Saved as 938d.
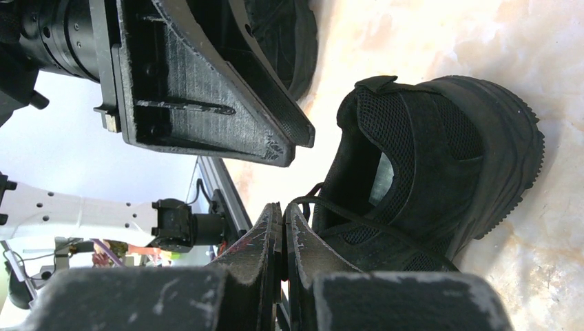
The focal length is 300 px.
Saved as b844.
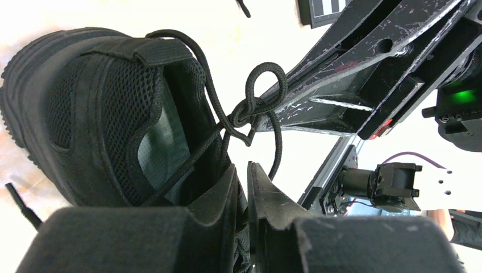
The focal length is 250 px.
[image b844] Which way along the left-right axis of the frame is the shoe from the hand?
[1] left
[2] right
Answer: 1
